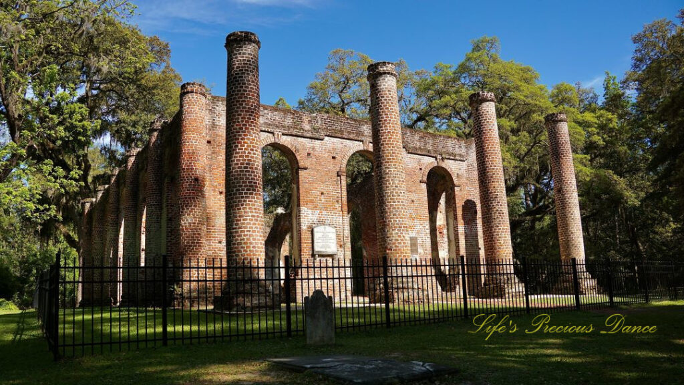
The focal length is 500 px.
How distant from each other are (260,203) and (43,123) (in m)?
13.0

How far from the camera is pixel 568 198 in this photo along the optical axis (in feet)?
67.9

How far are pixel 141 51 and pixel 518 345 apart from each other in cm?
2229

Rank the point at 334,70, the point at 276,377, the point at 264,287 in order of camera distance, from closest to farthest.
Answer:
the point at 276,377 → the point at 264,287 → the point at 334,70

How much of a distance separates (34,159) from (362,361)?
26.0 meters

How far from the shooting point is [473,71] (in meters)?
30.2

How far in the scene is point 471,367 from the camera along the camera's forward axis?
5863 millimetres

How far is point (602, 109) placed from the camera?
102 ft

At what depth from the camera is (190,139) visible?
16297 mm

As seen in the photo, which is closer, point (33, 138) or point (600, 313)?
point (600, 313)

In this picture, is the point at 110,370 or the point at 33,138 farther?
the point at 33,138

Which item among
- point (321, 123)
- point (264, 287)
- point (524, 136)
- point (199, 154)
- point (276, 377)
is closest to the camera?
point (276, 377)

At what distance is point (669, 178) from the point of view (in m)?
18.8

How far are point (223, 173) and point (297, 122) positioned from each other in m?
3.60

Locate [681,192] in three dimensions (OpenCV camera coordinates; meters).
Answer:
(11.57, -0.01, 16.89)

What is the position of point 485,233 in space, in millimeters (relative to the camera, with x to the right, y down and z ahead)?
(5134, 1472, 17766)

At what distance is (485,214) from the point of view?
17641 millimetres

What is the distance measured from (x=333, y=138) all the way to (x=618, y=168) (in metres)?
19.1

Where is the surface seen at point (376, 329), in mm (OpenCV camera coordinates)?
(671, 2676, 9664)

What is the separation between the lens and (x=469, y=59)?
30234mm

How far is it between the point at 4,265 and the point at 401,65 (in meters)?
29.5

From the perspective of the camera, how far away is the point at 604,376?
5250 millimetres

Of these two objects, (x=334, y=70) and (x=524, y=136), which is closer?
(x=524, y=136)
